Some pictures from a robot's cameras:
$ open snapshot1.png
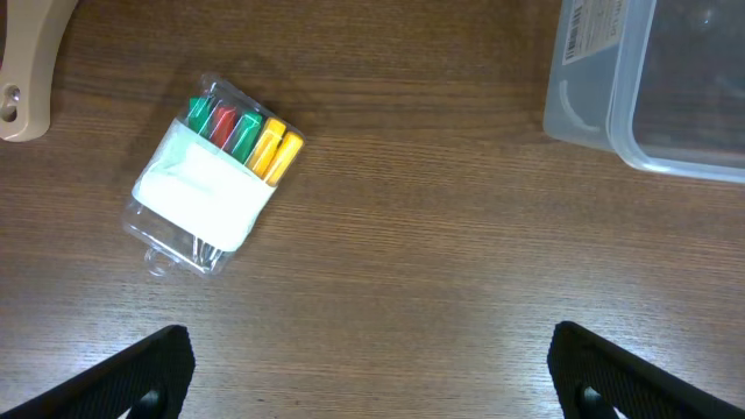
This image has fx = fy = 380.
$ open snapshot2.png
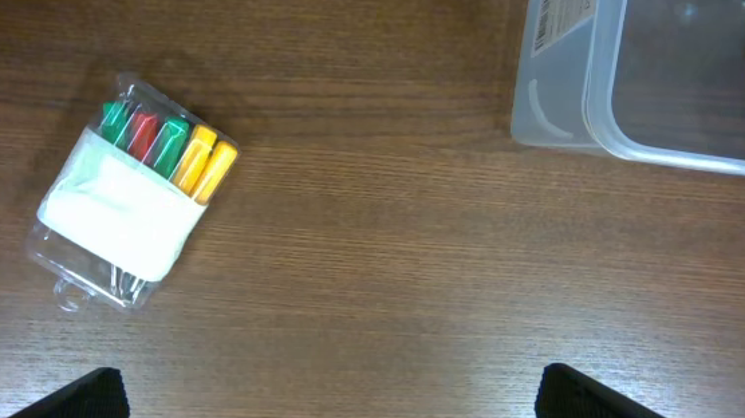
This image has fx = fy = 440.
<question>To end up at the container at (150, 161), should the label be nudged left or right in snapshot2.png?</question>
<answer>left</answer>
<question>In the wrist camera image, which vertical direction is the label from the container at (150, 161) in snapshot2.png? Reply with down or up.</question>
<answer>up</answer>
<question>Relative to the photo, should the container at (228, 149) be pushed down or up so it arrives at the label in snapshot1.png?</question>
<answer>up</answer>
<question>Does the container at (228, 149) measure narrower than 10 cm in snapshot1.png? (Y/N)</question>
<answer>Y</answer>
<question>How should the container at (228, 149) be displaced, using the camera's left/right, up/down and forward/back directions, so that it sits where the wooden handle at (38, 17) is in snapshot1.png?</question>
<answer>left by 11.2 cm / up by 7.8 cm / back by 0.1 cm</answer>
